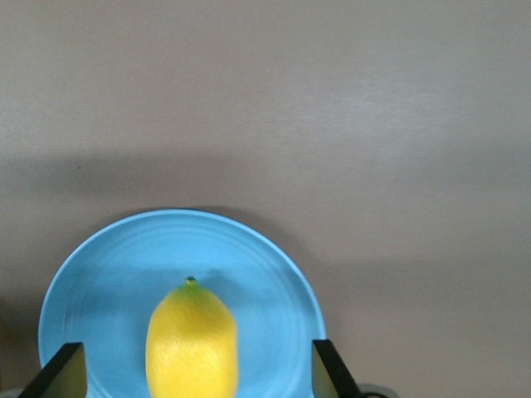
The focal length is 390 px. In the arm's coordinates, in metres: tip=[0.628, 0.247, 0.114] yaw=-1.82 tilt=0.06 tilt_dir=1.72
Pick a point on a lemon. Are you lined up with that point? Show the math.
Lemon: at (193, 332)
Where the gripper would land: (216, 269)
Gap right in the picture ≈ -0.012 m
Gap up in the picture ≈ -0.024 m
Picture right, in the arm's axes = (cos(yaw), sin(yaw)) = (cos(-1.82), sin(-1.82)) = (-0.247, -0.969)
Picture up, in the arm's axes = (-sin(yaw), cos(yaw)) = (0.969, -0.247)
Move = gap right × picture right + gap up × picture up = -0.012 × (-0.247, -0.969) + (-0.024) × (0.969, -0.247) = (-0.020, 0.018) m
Target = tip + move = (0.628, 0.247) + (-0.020, 0.018) = (0.608, 0.265) m
Distance to move = √((-0.020)² + 0.018²) = 0.027 m
Lined up (within 0.02 m)? 0.027 ≥ 0.02, so no
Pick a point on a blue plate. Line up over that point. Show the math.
Blue plate: at (106, 289)
Where the gripper would land: (216, 269)
Gap right in the picture ≈ -0.078 m
Gap up in the picture ≈ -0.014 m
Picture right, in the arm's axes = (cos(yaw), sin(yaw)) = (cos(-1.82), sin(-1.82)) = (-0.247, -0.969)
Picture up, in the arm's axes = (-sin(yaw), cos(yaw)) = (0.969, -0.247)
Move = gap right × picture right + gap up × picture up = -0.078 × (-0.247, -0.969) + (-0.014) × (0.969, -0.247) = (0.006, 0.079) m
Target = tip + move = (0.628, 0.247) + (0.006, 0.079) = (0.634, 0.326) m
Distance to move = √(0.006² + 0.079²) = 0.079 m
Lined up already (within 0.02 m)? 0.079 ≥ 0.02, so no
